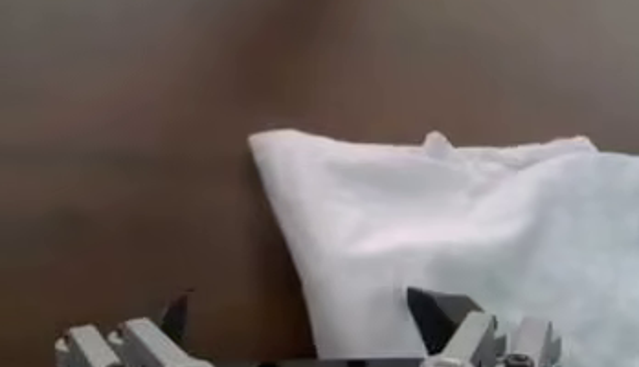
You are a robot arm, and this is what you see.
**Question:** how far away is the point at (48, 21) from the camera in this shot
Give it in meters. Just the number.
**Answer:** 0.283

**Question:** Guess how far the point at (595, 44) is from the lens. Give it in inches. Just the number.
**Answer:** 22.7

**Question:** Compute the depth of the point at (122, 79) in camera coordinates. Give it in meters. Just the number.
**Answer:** 0.285

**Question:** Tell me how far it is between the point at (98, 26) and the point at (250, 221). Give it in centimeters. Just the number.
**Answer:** 12.7

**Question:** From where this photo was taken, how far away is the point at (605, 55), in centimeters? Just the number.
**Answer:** 57.3

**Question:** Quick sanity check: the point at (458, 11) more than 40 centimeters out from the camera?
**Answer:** Yes.

